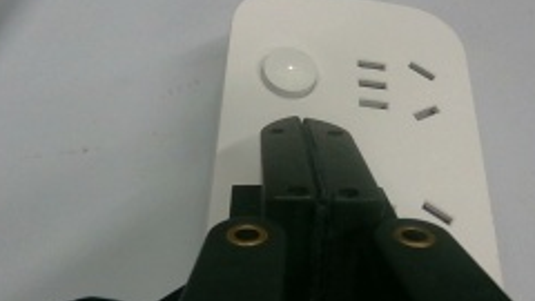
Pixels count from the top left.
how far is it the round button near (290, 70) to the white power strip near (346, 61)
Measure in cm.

1.7 cm

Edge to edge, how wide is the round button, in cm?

1.5 cm

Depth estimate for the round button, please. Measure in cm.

12.7 cm

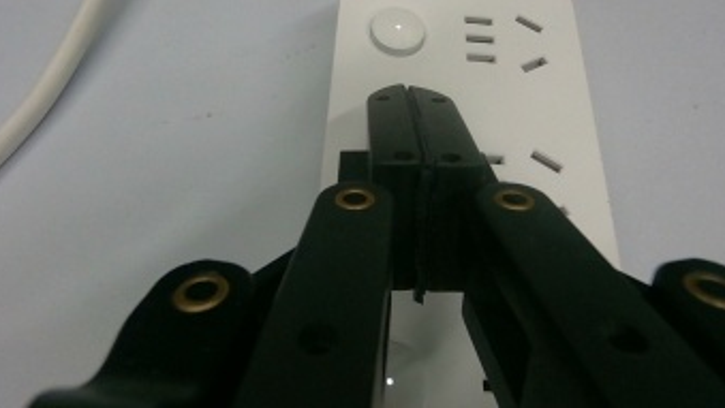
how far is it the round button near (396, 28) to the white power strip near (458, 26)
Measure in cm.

1.8 cm

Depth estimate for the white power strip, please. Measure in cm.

13.0 cm

